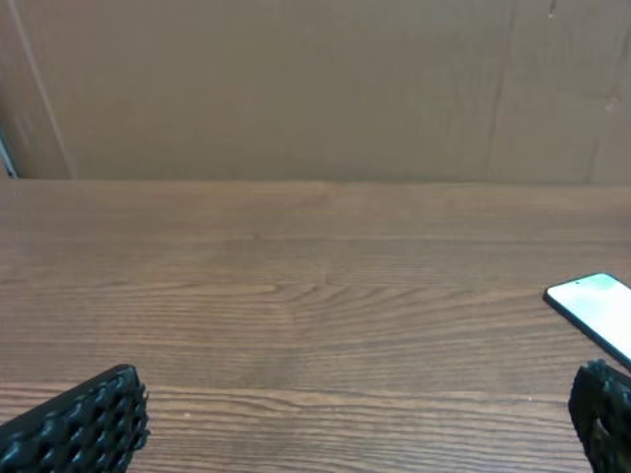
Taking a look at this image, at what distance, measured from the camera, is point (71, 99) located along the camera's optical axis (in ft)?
2.101

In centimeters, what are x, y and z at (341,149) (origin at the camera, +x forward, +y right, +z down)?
(61.2, 3.8, -12.5)

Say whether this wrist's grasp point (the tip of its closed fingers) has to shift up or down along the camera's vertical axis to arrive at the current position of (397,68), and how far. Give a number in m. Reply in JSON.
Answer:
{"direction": "up", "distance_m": 0.251}

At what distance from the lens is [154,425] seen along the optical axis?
28.4 cm

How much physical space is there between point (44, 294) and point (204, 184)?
0.265 m

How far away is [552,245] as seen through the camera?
44.1 centimetres

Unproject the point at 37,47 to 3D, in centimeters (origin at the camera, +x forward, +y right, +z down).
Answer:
(61.1, -37.9, -25.8)

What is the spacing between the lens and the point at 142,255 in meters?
0.470

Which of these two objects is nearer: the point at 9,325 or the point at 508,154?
the point at 9,325

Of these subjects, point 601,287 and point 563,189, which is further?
point 563,189

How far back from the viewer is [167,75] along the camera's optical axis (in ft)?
1.964

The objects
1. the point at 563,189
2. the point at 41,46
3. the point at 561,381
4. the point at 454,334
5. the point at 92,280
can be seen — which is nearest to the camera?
the point at 561,381

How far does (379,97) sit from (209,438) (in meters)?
0.455

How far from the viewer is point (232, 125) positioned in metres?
0.619

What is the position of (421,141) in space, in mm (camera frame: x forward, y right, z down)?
(587, 148, -133)

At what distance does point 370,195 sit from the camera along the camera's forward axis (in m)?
0.571

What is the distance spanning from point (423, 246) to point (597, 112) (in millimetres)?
318

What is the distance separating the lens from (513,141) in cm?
56.7

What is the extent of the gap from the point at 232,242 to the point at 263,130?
207 millimetres

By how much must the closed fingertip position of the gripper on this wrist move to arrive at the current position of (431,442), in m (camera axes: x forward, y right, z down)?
(0.164, 0.066, 0.094)

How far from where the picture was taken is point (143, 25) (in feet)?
1.870

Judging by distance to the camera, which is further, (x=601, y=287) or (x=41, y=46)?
(x=41, y=46)

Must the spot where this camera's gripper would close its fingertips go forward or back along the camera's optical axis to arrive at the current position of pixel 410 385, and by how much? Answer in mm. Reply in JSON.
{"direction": "forward", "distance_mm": 201}

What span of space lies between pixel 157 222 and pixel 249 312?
22.0cm

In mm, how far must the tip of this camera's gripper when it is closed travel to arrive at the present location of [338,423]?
200

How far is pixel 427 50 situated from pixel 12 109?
608 mm

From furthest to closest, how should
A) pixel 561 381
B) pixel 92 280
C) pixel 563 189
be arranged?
pixel 563 189, pixel 92 280, pixel 561 381
